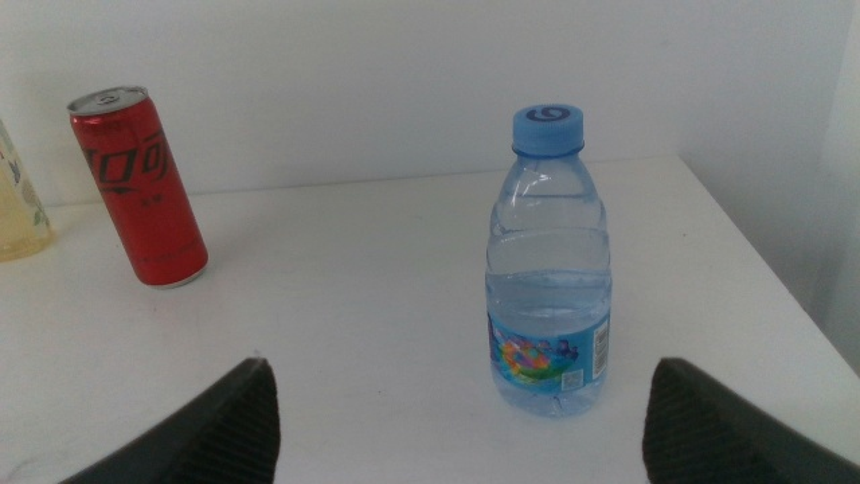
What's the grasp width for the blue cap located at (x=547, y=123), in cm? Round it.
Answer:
about 3 cm
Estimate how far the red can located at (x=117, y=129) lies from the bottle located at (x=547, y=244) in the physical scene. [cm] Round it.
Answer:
about 32 cm
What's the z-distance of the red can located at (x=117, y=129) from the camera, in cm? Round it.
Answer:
about 42 cm
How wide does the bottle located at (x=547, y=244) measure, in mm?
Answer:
about 58 mm
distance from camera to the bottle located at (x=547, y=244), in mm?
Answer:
about 281 mm
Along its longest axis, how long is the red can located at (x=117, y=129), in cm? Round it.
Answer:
about 16 cm
